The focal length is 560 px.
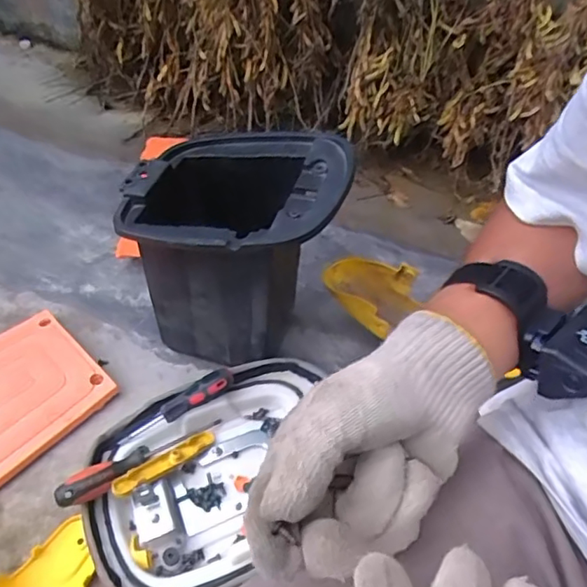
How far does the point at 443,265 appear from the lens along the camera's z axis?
3.483 feet

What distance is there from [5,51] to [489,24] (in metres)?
1.317

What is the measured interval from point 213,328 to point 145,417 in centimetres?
15.2

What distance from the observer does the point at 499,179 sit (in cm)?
120.9

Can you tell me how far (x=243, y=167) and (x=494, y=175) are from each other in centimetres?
69.7

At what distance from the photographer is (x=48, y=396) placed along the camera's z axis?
80.3cm

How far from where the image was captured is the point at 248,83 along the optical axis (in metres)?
1.311

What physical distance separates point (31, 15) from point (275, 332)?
129.9cm

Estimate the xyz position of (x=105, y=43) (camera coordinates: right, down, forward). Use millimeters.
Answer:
(-478, -634, 1419)

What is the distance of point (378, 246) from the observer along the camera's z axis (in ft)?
3.572

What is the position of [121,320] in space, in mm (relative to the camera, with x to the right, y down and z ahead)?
(-284, 44, 921)

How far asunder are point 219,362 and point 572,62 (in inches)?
36.95

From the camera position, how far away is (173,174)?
727 millimetres

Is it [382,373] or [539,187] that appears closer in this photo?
[382,373]

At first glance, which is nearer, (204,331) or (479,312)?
(479,312)

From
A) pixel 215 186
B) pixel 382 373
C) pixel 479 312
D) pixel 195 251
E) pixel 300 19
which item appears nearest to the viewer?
pixel 382 373

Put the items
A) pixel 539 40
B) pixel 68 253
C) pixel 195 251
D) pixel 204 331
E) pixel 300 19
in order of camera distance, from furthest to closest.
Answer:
pixel 300 19
pixel 539 40
pixel 68 253
pixel 204 331
pixel 195 251

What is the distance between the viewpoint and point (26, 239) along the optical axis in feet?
3.508

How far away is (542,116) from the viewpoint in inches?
44.73

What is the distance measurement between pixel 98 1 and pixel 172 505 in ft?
3.960

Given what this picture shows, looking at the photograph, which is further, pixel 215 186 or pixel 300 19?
pixel 300 19

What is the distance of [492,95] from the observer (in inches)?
48.08

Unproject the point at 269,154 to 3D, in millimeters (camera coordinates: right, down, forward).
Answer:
(-32, -185, 742)
